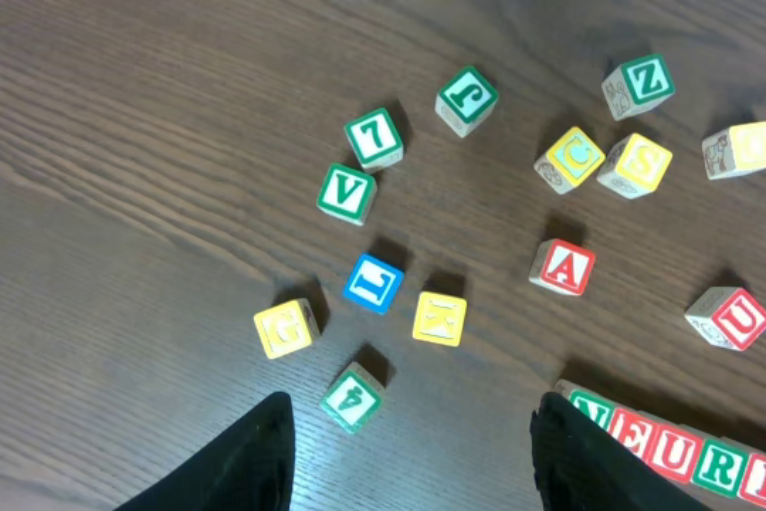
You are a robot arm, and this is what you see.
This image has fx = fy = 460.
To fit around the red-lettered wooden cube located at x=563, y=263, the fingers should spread 4 cm.
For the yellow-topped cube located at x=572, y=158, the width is 4 cm.
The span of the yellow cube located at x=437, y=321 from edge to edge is 3 cm.
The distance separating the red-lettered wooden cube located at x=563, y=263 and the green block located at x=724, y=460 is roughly 16 cm.
